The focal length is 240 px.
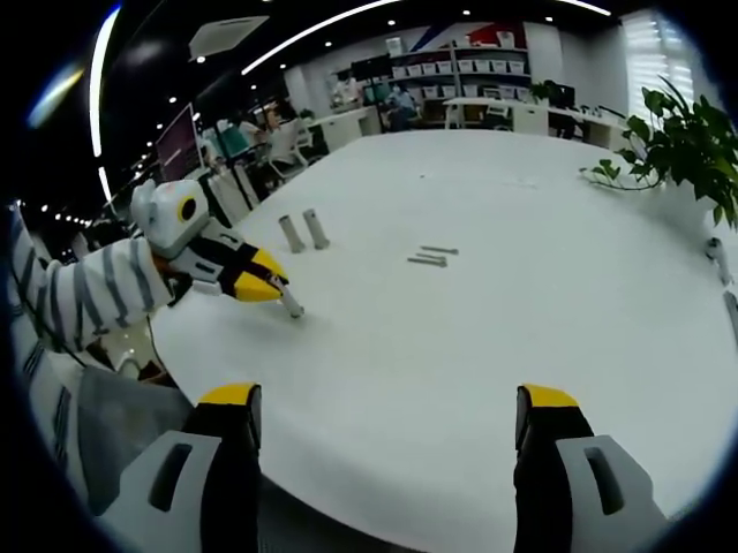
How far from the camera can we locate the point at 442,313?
24.6 cm

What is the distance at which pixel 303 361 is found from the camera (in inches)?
9.40

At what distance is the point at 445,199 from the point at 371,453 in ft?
1.32

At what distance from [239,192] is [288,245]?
6.109ft

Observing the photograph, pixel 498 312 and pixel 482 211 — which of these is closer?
pixel 498 312

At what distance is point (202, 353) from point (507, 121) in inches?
187.14

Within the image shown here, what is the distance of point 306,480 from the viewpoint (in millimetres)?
147

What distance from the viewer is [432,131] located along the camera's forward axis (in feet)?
2.90

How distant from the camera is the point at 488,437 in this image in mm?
149

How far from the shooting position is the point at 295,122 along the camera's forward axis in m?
1.96

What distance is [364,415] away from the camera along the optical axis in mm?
186

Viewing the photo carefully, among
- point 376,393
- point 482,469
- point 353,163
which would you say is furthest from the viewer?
point 353,163

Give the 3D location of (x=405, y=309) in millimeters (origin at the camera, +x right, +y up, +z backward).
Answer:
(26, -30, -261)

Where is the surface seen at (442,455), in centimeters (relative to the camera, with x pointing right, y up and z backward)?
(4.7, -13.4, -14.8)

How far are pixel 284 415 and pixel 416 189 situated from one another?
449 millimetres

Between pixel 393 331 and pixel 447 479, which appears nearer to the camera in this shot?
pixel 447 479

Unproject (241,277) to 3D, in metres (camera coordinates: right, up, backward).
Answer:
(-0.138, 0.004, -0.214)

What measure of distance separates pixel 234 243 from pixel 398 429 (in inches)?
9.69

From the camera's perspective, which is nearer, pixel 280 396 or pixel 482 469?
pixel 482 469

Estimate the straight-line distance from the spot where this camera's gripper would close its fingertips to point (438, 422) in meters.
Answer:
0.08

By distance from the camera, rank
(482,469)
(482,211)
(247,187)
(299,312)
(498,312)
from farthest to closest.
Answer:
(247,187) → (482,211) → (299,312) → (498,312) → (482,469)

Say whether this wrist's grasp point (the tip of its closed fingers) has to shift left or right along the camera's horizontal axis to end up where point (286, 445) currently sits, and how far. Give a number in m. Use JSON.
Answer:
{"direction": "left", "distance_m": 0.090}

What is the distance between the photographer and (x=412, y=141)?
0.80 metres

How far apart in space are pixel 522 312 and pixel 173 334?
53.4 centimetres

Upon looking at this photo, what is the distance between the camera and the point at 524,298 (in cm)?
23.3

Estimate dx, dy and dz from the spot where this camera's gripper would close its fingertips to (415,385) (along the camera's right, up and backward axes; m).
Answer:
(0.026, -0.029, -0.072)

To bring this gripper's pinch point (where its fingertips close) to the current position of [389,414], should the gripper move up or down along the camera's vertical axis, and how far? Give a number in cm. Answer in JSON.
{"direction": "down", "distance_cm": 5.0}
